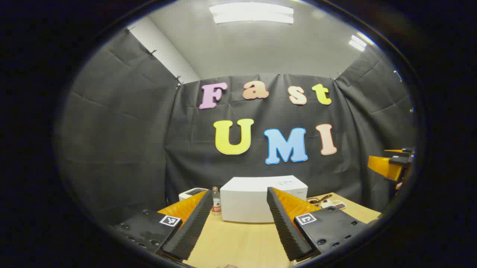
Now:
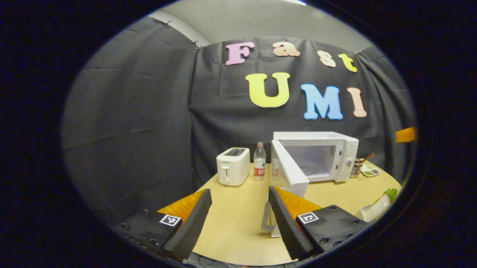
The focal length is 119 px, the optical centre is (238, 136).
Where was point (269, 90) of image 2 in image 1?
[233, 137]
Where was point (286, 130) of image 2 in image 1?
[245, 175]
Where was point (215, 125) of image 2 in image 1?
[184, 166]
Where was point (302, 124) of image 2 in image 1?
[263, 168]
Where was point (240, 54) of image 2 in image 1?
[213, 97]
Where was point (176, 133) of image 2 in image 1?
[152, 169]
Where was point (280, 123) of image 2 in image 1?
[242, 168]
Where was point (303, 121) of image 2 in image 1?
[264, 166]
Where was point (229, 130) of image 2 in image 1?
[196, 172]
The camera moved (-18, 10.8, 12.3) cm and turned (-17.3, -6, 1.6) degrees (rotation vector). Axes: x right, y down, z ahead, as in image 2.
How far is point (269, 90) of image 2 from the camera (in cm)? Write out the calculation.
Match in image 1: (233, 137)
Lens distortion: too large to triangulate
Depth ~ 82.8 cm
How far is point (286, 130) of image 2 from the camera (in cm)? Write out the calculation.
Match in image 1: (245, 175)
Lens distortion: too large to triangulate
Depth ~ 82.5 cm
